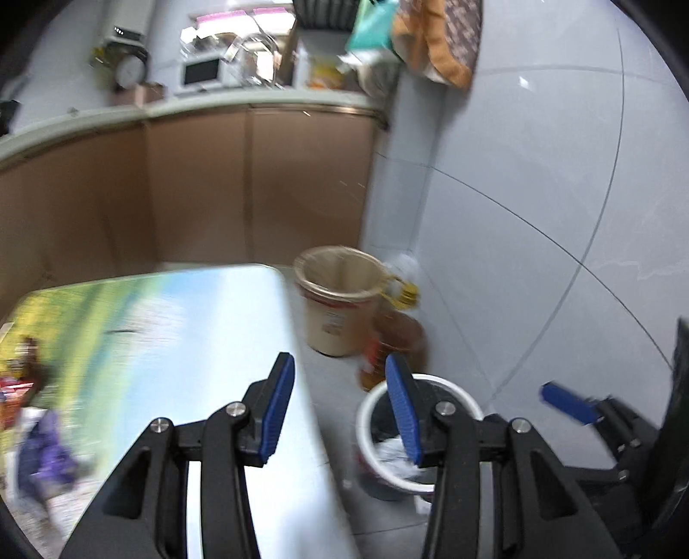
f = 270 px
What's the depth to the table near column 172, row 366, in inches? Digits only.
9.2
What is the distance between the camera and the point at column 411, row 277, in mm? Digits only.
875
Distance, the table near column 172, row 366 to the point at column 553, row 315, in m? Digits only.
0.505
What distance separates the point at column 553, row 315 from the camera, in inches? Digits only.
11.8
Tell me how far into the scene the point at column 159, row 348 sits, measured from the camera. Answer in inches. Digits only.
9.8
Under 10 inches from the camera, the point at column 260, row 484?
yes
